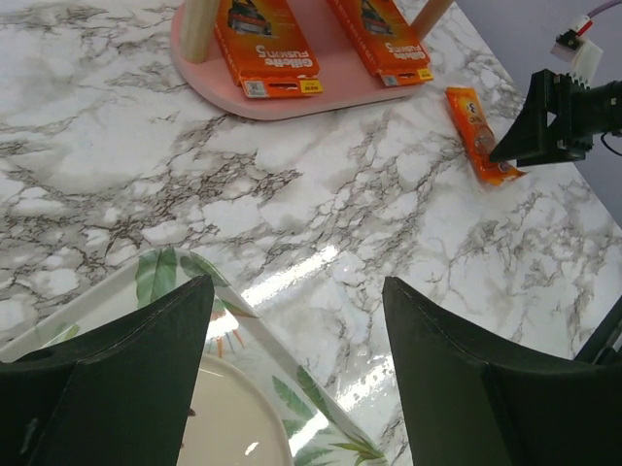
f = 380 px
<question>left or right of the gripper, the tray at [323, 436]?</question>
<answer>right</answer>
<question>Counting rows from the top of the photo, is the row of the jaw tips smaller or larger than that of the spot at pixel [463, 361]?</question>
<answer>smaller</answer>
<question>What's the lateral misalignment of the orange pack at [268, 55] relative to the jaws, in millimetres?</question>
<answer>43 left</answer>
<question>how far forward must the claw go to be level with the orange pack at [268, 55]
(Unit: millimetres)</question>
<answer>338</answer>
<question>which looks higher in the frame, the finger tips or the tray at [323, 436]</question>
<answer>the finger tips</answer>
